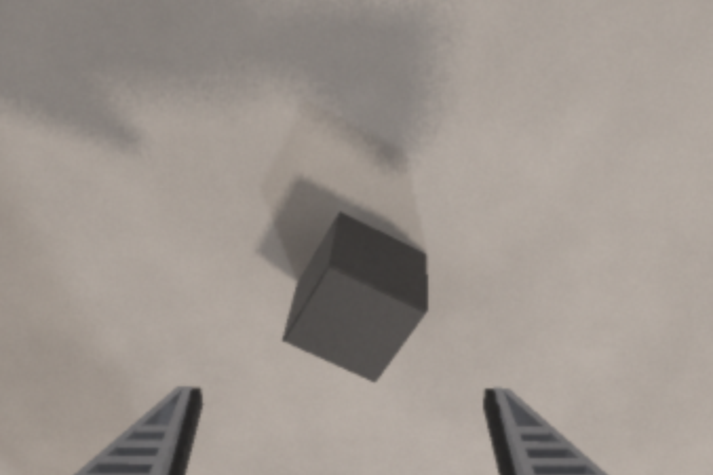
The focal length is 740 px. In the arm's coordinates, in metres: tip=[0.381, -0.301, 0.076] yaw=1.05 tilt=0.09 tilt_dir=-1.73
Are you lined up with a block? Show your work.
Block: at (359, 298)
Where the gripper would land: (356, 294)
Gap right in the image ≈ 0.001 m
Gap up in the image ≈ -0.002 m
Image right, in the arm's axes = (cos(yaw), sin(yaw)) = (cos(1.05), sin(1.05)) = (0.498, 0.867)
Image up, in the arm's axes = (-sin(yaw), cos(yaw)) = (-0.867, 0.498)
Move = gap right × image right + gap up × image up = 0.001 × (0.498, 0.867) + (-0.002) × (-0.867, 0.498) = (0.002, 0.000) m
Goal = tip + move = (0.381, -0.301) + (0.002, 0.000) = (0.383, -0.301) m
Length of the move = √(0.002² + 0.000²) = 0.002 m
Lined up (within 0.02 m)? 0.002 < 0.02, so yes
